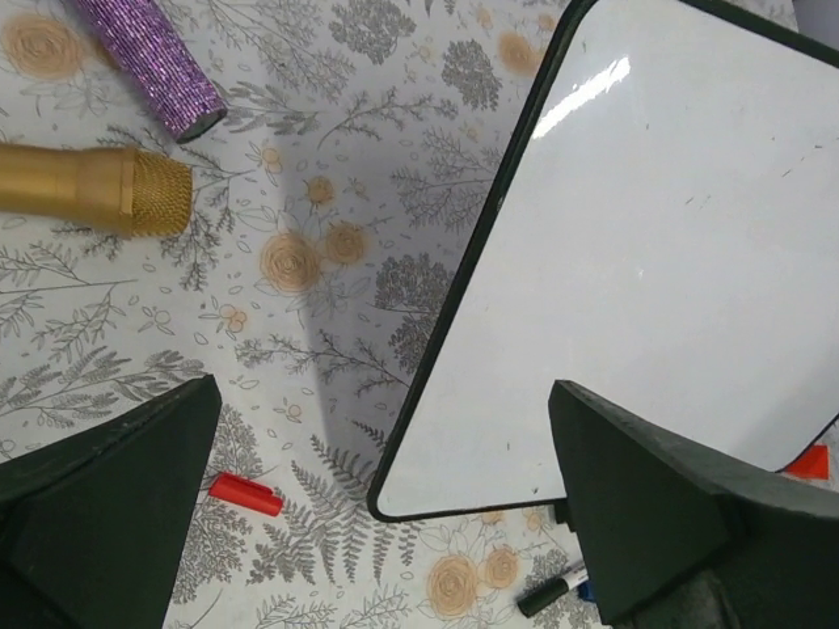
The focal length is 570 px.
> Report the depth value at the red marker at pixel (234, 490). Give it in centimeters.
31.2 centimetres
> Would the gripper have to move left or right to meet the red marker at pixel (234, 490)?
left
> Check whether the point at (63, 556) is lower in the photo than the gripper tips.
yes
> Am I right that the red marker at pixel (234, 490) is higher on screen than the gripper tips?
no
